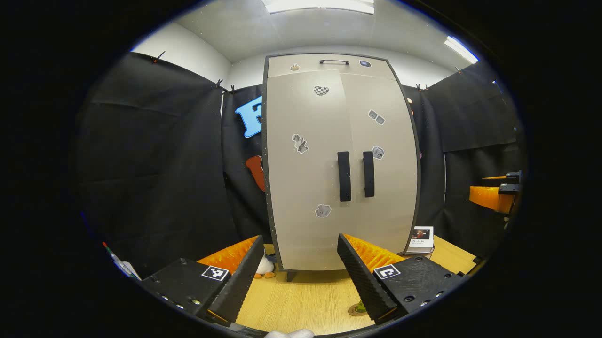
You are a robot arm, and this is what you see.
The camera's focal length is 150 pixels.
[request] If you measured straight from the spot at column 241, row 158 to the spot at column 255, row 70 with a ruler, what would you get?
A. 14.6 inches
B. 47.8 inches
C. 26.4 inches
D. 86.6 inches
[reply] B
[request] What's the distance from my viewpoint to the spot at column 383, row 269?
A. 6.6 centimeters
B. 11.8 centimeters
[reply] A
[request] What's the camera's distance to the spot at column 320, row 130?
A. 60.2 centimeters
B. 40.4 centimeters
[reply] B
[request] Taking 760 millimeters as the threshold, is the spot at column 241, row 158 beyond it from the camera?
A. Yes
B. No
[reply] A
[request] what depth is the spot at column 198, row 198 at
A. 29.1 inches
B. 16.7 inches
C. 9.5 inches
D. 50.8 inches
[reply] A
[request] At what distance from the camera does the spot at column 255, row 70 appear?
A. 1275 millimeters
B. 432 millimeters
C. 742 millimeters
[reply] A
